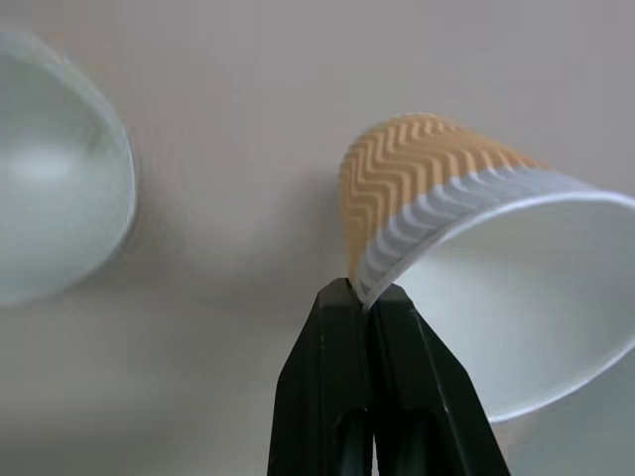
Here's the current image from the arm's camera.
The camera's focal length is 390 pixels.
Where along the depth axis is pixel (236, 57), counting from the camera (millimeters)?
Depth: 183 millimeters.
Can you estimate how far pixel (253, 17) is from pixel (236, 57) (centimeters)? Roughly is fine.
About 2 centimeters, straight-line.
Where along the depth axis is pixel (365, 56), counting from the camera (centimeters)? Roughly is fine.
It's about 20 centimeters away.
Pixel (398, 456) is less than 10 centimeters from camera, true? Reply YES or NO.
YES
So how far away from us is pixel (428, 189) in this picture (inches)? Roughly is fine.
It's about 3 inches away.
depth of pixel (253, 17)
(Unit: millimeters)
It's about 177 millimeters away.
